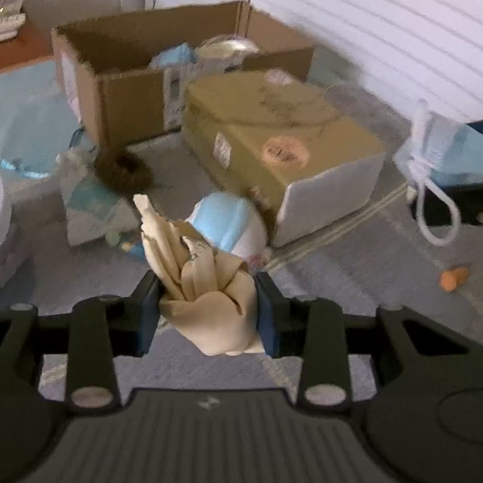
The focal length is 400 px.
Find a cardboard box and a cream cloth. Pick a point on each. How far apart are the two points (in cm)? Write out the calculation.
Cardboard box: at (267, 134), depth ≈ 25.3 cm
Cream cloth: at (211, 295), depth ≈ 13.2 cm
Offset in the image plane ≈ 7.9 cm
Depth offset = 25.3 - 13.2 = 12.1 cm
Straight-line distance = sqrt(offset in the image plane^2 + depth offset^2) = sqrt(7.9^2 + 12.1^2) = 14.5 cm
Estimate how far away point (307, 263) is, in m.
0.25
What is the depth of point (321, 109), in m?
0.28
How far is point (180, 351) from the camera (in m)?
0.20
